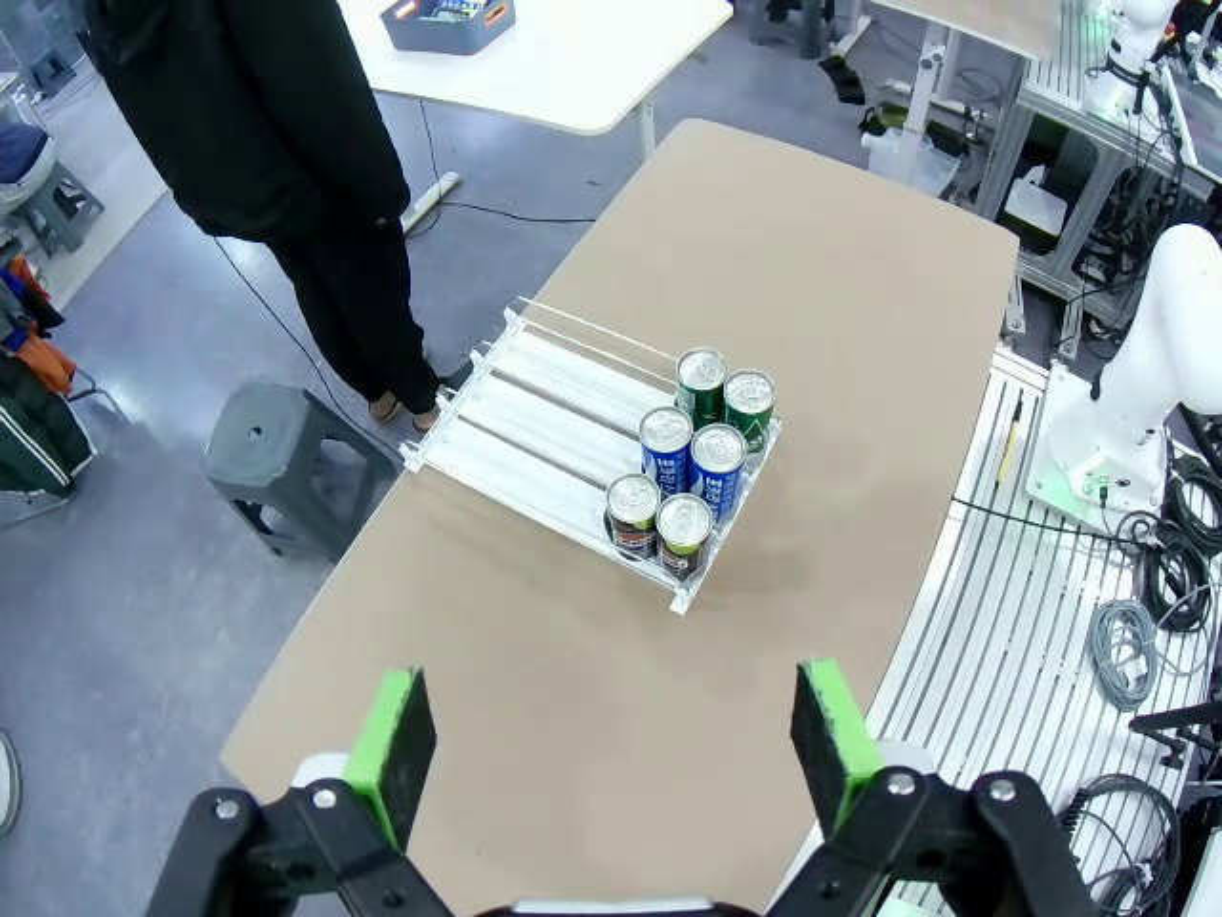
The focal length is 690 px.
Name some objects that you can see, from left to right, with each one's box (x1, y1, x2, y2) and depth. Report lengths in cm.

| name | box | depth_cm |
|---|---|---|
| gray plastic stool | [17, 162, 105, 256] | 241.5 |
| gray plastic stool | [206, 382, 397, 562] | 140.2 |
| white table | [340, 0, 731, 231] | 118.6 |
| white rack | [399, 300, 781, 615] | 82.3 |
| blue soda can | [640, 407, 693, 497] | 64.5 |
| green soda can | [676, 348, 727, 430] | 67.3 |
| blue soda can | [691, 424, 747, 525] | 63.0 |
| green soda can | [724, 369, 775, 453] | 65.6 |
| clear plastic container | [861, 128, 959, 197] | 213.5 |

